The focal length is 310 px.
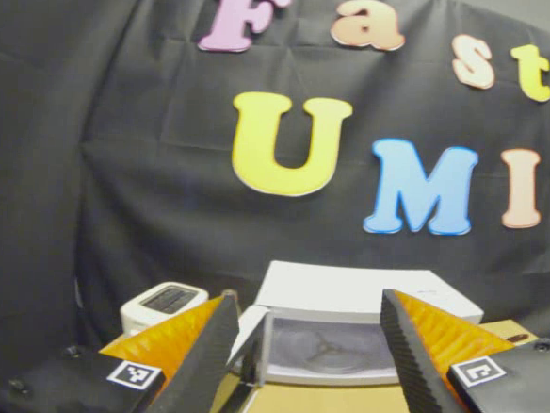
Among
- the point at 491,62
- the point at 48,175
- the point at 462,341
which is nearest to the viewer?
the point at 462,341

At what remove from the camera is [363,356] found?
655mm

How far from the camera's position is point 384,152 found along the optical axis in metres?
0.83

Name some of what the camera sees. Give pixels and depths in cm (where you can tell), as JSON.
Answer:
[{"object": "white toaster", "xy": [161, 303], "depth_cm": 61.3}, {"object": "microwave", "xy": [361, 327]}]

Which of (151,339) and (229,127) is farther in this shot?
(229,127)

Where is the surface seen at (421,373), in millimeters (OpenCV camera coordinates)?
(45, 66, 77)

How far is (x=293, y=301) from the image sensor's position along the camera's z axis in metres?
0.52

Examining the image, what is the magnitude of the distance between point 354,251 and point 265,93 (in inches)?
23.48

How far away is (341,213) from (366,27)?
722 mm

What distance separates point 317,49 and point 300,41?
0.07 meters

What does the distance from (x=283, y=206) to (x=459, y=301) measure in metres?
0.54

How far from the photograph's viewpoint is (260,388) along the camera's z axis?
22.31 inches

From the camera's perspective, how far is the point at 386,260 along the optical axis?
845 millimetres

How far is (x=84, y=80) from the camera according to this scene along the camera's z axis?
0.73 meters

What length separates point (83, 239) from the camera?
85.5cm

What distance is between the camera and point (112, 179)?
0.85 metres

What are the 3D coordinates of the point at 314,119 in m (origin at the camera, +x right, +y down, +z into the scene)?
(0.114, -0.291, 0.849)

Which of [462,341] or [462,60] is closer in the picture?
[462,341]
